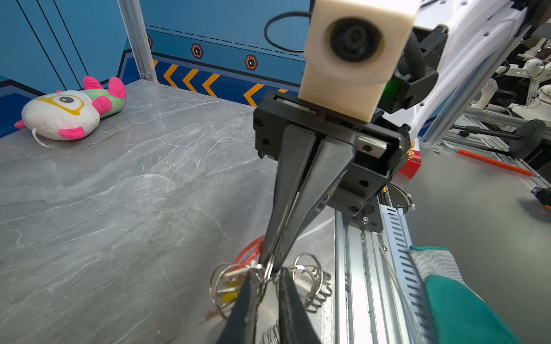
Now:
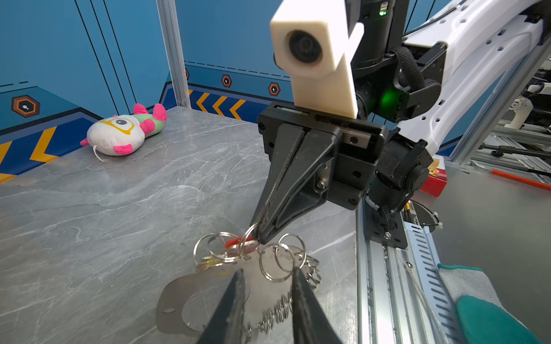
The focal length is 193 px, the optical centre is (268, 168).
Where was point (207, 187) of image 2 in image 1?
[178, 175]
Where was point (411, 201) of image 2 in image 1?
[387, 184]
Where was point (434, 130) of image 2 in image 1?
[418, 114]
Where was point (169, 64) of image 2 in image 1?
[126, 28]
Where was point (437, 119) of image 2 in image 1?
[422, 104]
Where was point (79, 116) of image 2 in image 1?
[11, 91]
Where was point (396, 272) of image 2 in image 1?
[372, 255]
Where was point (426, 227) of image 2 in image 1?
[400, 209]
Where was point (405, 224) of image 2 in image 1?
[381, 206]
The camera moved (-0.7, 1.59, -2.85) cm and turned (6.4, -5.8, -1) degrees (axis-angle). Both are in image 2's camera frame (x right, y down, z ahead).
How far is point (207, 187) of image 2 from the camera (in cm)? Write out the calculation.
In image 1: (178, 175)
Lens distortion: small
With the camera's turn undone = (178, 175) rotated by (-6.4, 5.8, 1) degrees = (200, 195)
Disparity in y = 195 - 187 = 8 px, too small to triangulate
Estimated depth ~ 43.0 cm
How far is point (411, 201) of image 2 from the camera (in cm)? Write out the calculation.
In image 1: (387, 184)
Lens distortion: small
With the camera's turn undone = (387, 184) rotated by (-6.4, 5.8, 1) degrees = (418, 210)
Disparity in y = 210 - 201 = 9 px, too small to triangulate
Estimated depth ~ 43.6 cm
